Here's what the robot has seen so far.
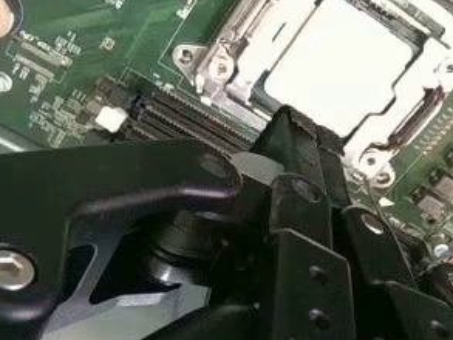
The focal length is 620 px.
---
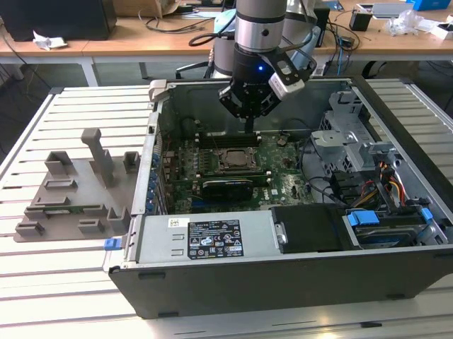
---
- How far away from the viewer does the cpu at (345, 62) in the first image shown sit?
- 22.0 cm
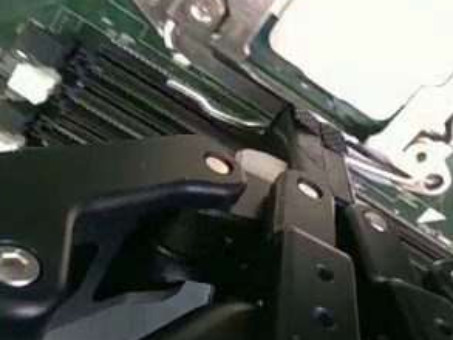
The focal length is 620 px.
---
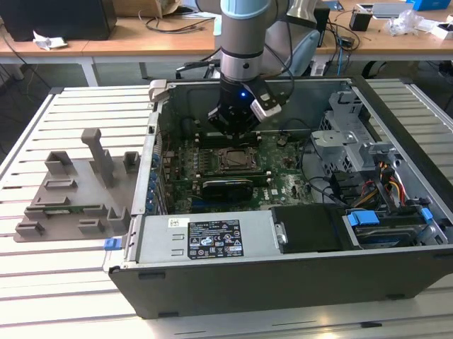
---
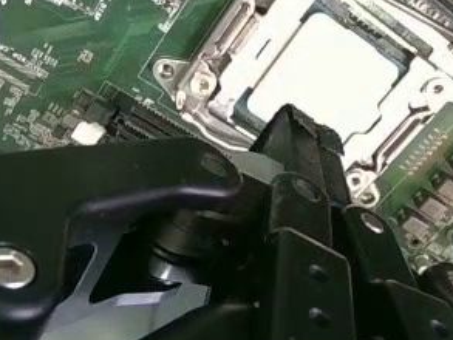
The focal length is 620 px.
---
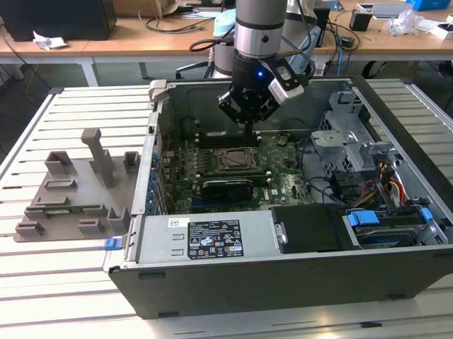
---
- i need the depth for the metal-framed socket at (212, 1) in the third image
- 14.5 cm
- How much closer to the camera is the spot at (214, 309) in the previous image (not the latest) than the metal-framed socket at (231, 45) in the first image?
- 13.2 cm
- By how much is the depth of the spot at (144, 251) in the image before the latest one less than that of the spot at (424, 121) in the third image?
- 4.9 cm
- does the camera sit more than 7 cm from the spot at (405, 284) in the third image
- yes
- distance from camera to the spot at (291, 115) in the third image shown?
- 15.5 cm
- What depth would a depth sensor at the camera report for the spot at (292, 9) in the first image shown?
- 21.1 cm
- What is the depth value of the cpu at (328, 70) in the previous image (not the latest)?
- 21.3 cm
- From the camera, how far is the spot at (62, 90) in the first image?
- 23.7 cm
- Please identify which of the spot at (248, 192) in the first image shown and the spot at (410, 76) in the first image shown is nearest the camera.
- the spot at (248, 192) in the first image shown
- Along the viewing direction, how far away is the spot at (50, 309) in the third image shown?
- 7.3 cm
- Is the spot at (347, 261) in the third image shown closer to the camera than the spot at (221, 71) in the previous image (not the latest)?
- yes
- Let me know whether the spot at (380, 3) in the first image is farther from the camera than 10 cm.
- yes
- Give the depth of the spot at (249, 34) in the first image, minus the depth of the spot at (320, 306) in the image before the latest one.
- 13.0 cm
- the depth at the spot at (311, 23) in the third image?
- 14.6 cm
